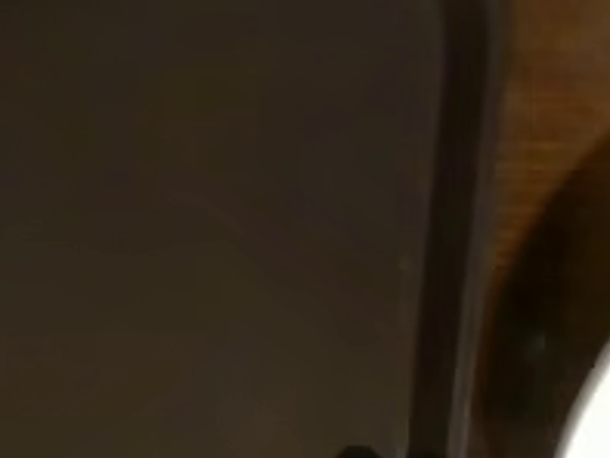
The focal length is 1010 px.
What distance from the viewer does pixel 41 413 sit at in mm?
254

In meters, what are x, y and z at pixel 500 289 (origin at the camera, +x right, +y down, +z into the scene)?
(0.045, 0.014, 0.229)

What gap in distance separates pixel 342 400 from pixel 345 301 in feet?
0.076

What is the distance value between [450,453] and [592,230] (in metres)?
0.061

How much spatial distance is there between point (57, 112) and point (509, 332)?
0.118 metres

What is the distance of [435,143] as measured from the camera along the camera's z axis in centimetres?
22.7

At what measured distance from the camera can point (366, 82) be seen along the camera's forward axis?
22.8cm

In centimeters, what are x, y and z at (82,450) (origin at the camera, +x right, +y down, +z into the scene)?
(-5.3, 5.3, 25.3)

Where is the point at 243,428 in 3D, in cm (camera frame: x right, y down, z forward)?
(-1.4, 4.6, 24.5)

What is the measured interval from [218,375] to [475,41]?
99 millimetres

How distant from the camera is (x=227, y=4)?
23.2 cm

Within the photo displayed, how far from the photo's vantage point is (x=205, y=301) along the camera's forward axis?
0.242 m

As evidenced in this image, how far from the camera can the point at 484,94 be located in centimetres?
22.4

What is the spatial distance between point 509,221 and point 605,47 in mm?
45

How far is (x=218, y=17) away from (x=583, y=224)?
97 millimetres

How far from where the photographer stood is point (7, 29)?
0.243 meters

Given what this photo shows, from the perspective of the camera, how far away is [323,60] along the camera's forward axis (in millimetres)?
230

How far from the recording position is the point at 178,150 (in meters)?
0.239
